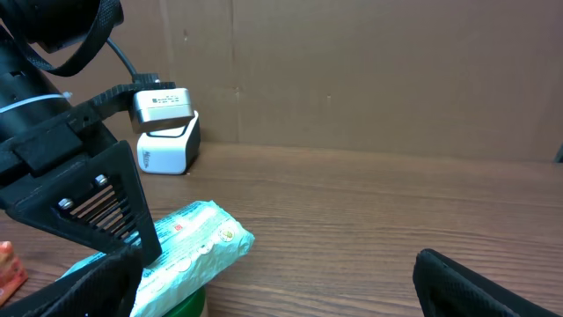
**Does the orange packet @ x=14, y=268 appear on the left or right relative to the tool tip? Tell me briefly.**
Looks like left.

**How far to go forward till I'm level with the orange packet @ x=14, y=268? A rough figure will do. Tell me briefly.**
Around 15 centimetres forward.

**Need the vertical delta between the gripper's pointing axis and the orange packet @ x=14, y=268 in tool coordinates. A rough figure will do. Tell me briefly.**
Just 15 centimetres down.

